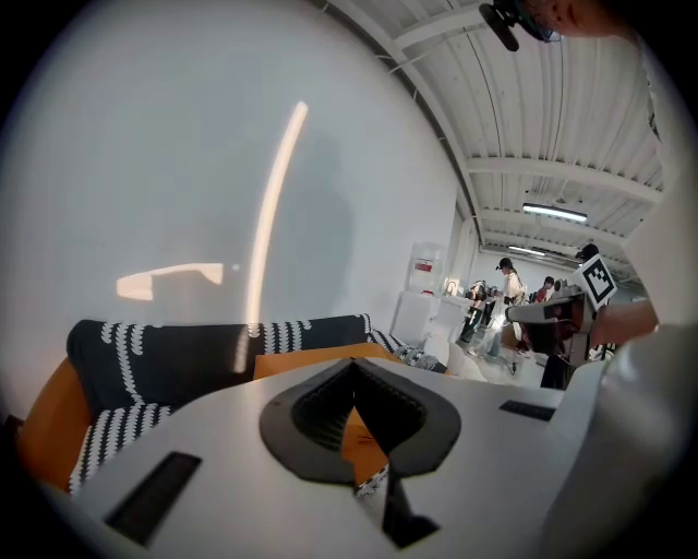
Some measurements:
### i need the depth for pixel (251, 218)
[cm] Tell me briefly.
About 57.7 centimeters from the camera.

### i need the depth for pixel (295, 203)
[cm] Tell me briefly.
About 68.1 centimeters from the camera.

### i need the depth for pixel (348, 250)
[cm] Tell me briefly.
About 95.6 centimeters from the camera.

